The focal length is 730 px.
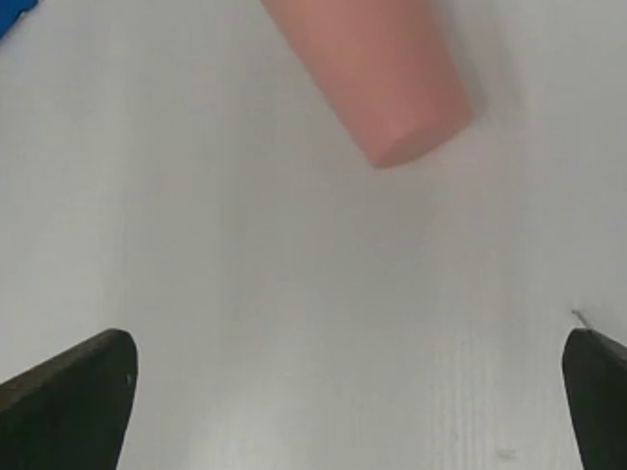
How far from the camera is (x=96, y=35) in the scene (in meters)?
0.507

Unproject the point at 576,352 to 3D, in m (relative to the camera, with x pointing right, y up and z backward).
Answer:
(0.052, -0.023, -0.139)

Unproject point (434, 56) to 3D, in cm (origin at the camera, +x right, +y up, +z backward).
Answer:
(6.3, 9.2, -37.0)

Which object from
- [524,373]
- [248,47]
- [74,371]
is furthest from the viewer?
[248,47]

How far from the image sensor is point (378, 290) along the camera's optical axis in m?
0.412

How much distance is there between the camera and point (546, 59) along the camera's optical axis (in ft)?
1.292

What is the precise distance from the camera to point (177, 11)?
0.485 metres

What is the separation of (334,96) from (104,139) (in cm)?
19.0

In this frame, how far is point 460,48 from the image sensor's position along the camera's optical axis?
412mm

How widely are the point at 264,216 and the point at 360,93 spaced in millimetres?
113

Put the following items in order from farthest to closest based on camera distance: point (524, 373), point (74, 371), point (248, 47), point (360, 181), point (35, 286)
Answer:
point (35, 286)
point (248, 47)
point (360, 181)
point (524, 373)
point (74, 371)

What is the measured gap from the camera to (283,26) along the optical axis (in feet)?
1.255

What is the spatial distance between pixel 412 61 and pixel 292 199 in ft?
0.391

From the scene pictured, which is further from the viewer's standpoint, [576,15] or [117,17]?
[117,17]

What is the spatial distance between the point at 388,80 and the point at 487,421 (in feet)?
0.615

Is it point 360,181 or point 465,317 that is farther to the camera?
point 360,181

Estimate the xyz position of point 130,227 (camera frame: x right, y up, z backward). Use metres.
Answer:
(-0.118, 0.005, -0.477)

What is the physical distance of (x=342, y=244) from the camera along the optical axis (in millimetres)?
424

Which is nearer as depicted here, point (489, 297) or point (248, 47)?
point (489, 297)

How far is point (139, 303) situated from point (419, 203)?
19.0cm

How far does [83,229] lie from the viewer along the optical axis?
48.9 centimetres

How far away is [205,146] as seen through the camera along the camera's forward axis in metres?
0.464

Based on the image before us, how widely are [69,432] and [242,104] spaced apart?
36.0 cm
